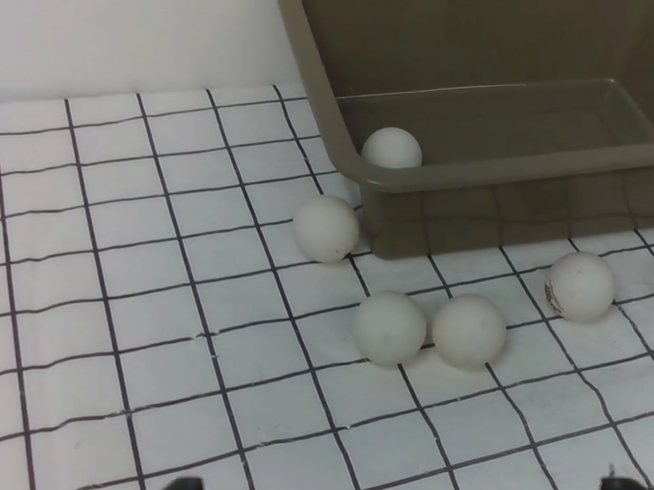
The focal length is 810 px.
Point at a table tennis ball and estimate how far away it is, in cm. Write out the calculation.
Location: (468, 329)
Edges: (441, 356), (496, 307)
Size in the image = √((496 - 441)² + (356 - 307)²) = 74 px
Real size ≈ 4.0 cm
Depth = focal length · real size / size in the image = 810 · 4.0 / 74 = 43.8 cm
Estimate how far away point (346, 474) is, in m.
0.399
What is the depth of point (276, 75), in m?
0.602
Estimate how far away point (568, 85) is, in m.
0.647
